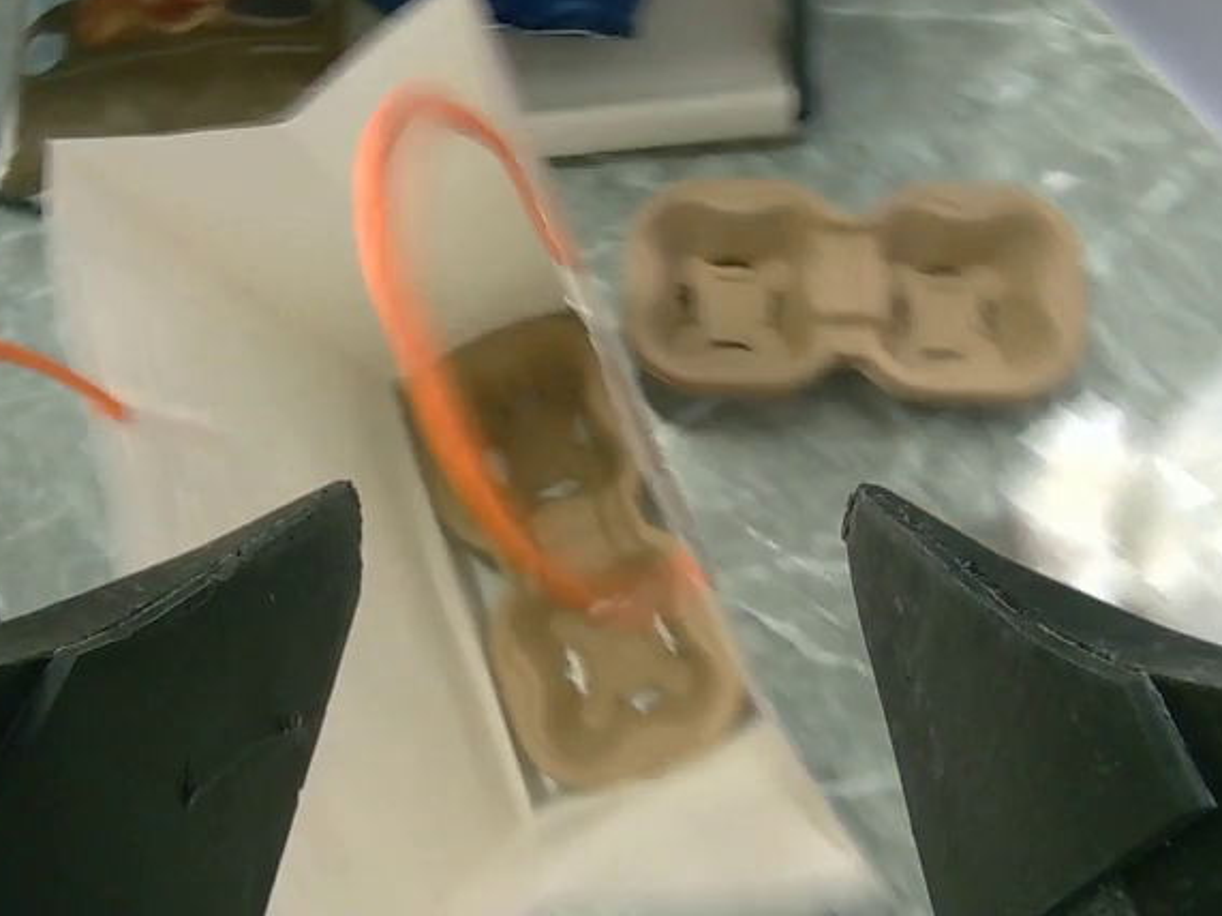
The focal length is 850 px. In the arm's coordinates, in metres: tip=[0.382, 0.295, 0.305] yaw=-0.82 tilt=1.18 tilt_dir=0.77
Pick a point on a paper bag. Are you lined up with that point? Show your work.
Paper bag: pixel (212, 294)
Going straight down, the gripper lands at: (658, 601)
Gap right in the image ≈ -0.126 m
Gap up in the image ≈ 0.077 m
Image right, in the arm's axes = (cos(yaw), sin(yaw)) = (cos(-0.82), sin(-0.82)) = (0.682, -0.731)
Image up, in the arm's axes = (-sin(yaw), cos(yaw)) = (0.731, 0.682)
Move = gap right × image right + gap up × image up = -0.126 × (0.682, -0.731) + 0.077 × (0.731, 0.682) = (-0.030, 0.145) m
Goal = tip + move = (0.382, 0.295) + (-0.030, 0.145) = (0.352, 0.440) m
Length of the move = √((-0.030)² + 0.145²) = 0.148 m
Lined up (within 0.02 m)? 0.148 ≥ 0.02, so no
